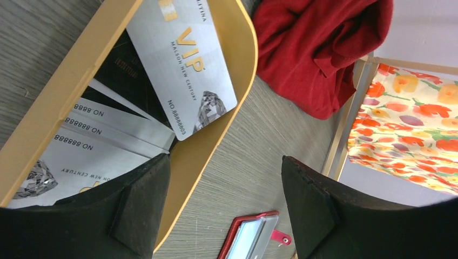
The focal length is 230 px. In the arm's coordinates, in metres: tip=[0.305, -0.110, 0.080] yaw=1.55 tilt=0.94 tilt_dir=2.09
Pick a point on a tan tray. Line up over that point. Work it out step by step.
Tan tray: at (26, 145)
Spot straight below the gripper: (174, 135)
Offset right in the picture ≈ -0.086 m
Offset up in the picture ≈ 0.034 m, after correcting for the viewing angle (in raw pixels, the point is below the landing spot)
Picture right, in the arm's axes = (cos(yaw), sin(yaw)) = (cos(1.55), sin(1.55)) = (0.021, 1.000)
Picture up, in the arm's axes = (-sin(yaw), cos(yaw)) = (-1.000, 0.021)
Move = offset right × picture right + offset up × picture up = -0.086 × (0.021, 1.000) + 0.034 × (-1.000, 0.021) = (-0.036, -0.085) m
Goal = tip + move = (0.305, -0.110) + (-0.036, -0.085) = (0.269, -0.195) m
Length of the move = √((-0.036)² + (-0.085)²) = 0.092 m
Lined up already (within 0.02 m)? 0.092 ≥ 0.02, so no
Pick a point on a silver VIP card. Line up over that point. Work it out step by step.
Silver VIP card: at (170, 27)
Spot straight below the gripper: (174, 135)
Offset right in the picture ≈ -0.006 m
Offset up in the picture ≈ 0.077 m
Picture right, in the arm's axes = (cos(yaw), sin(yaw)) = (cos(1.55), sin(1.55)) = (0.021, 1.000)
Picture up, in the arm's axes = (-sin(yaw), cos(yaw)) = (-1.000, 0.021)
Move = offset right × picture right + offset up × picture up = -0.006 × (0.021, 1.000) + 0.077 × (-1.000, 0.021) = (-0.077, -0.004) m
Goal = tip + move = (0.305, -0.110) + (-0.077, -0.004) = (0.228, -0.114) m
Length of the move = √((-0.077)² + (-0.004)²) = 0.077 m
Lined up already (within 0.02 m)? 0.077 ≥ 0.02, so no
